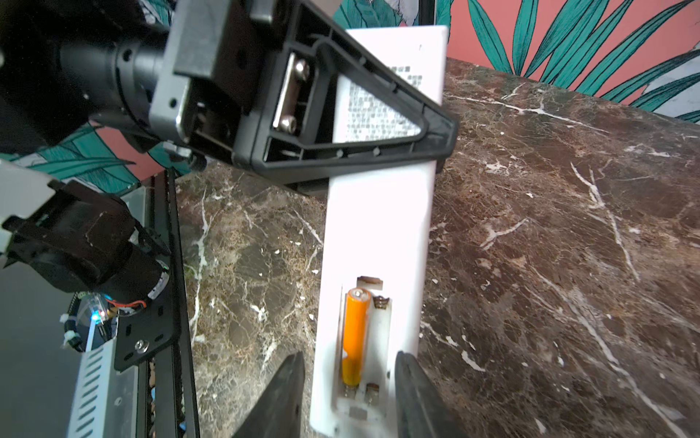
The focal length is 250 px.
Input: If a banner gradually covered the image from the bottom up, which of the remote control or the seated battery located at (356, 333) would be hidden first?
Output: The seated battery
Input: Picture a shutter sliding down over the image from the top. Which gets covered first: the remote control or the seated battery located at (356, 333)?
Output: The remote control
